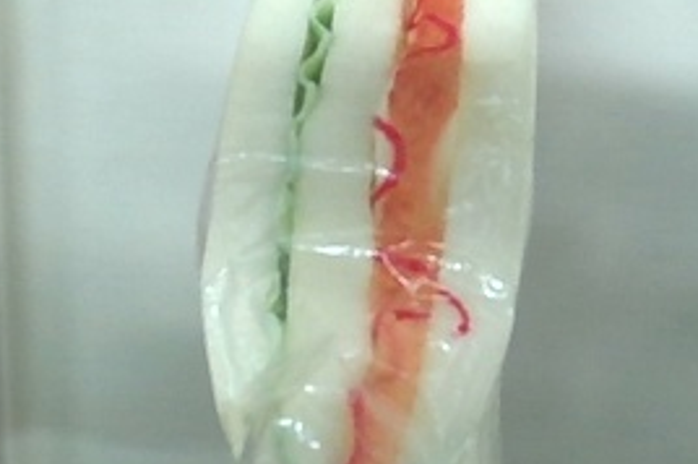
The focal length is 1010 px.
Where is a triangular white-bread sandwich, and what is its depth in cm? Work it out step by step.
Pixel: (373, 160)
Edges: (209, 188), (527, 225)
Span in the image = sqrt((527 - 209)^2 + (225 - 188)^2) = 320 px
True span ≈ 4.6 cm
Distance from the camera = focal length * true span / span in the image = 1010 * 4.6 / 320 = 14.5 cm
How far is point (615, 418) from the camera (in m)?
0.305
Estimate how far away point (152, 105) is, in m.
0.282
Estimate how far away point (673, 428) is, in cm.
30.6
